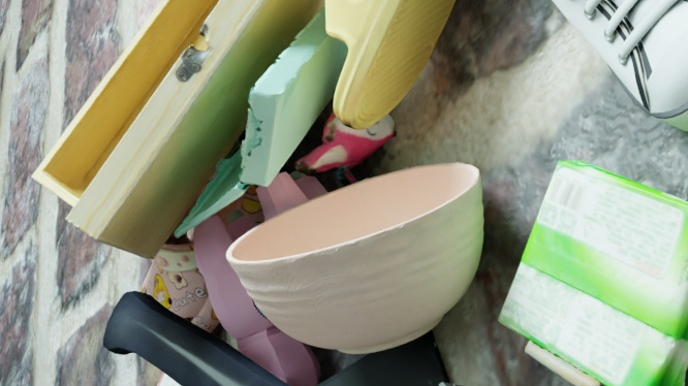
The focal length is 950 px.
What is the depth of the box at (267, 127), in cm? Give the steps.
Opposite edges: (324, 28), (174, 235)
Real span ≈ 17.6 cm
Span in pixels = √((324 - 174)² + (235 - 28)²) = 256 px
Distance = focal length · real span / span in pixels = 950 · 17.6 / 256 = 65.3 cm
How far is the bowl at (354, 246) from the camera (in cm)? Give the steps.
Opposite edges: (241, 284), (483, 190)
Real span ≈ 14.9 cm
Span in pixels = √((483 - 241)² + (284 - 190)²) = 260 px
Distance = focal length · real span / span in pixels = 950 · 14.9 / 260 = 54.4 cm
